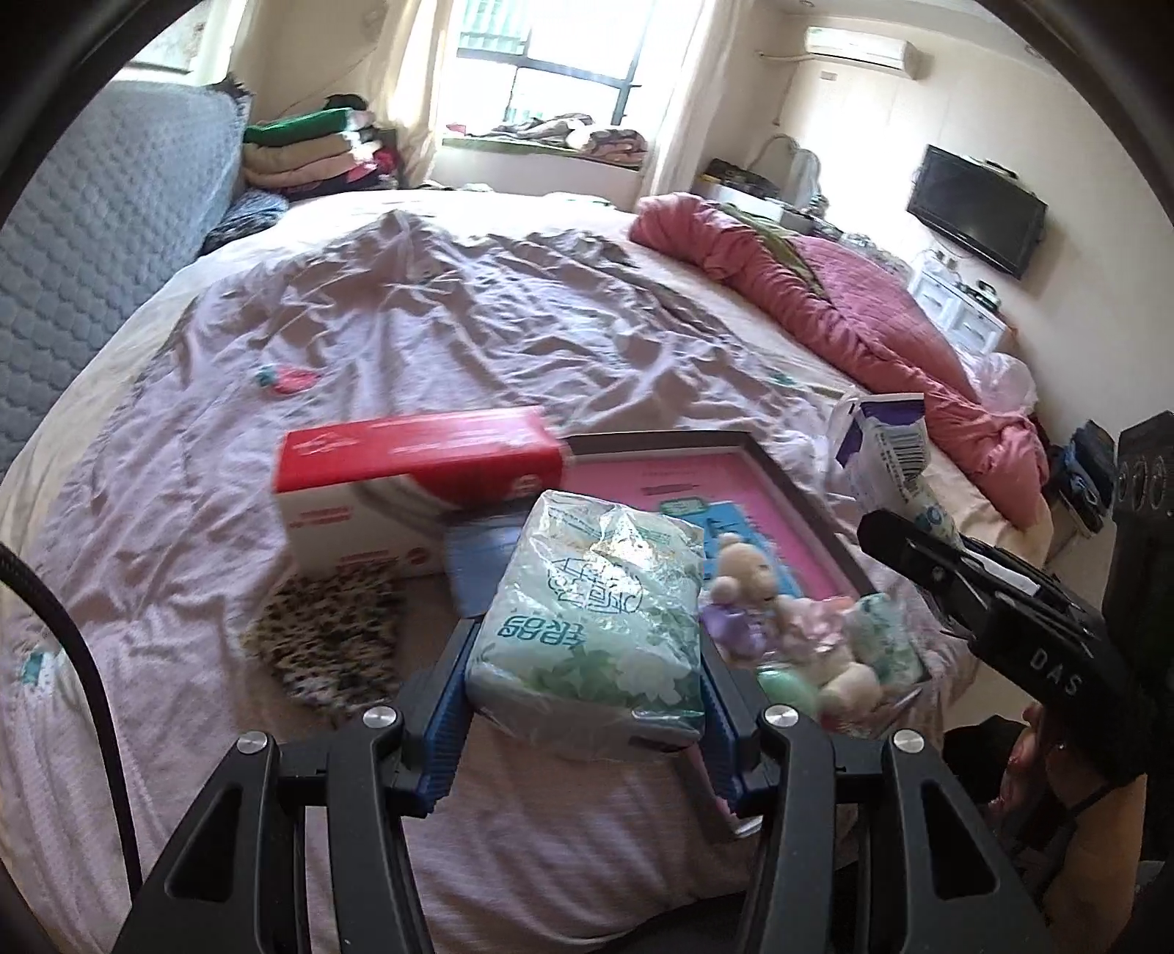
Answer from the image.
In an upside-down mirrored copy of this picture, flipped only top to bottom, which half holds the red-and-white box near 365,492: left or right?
left
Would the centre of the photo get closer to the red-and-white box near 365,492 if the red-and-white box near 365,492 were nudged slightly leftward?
no
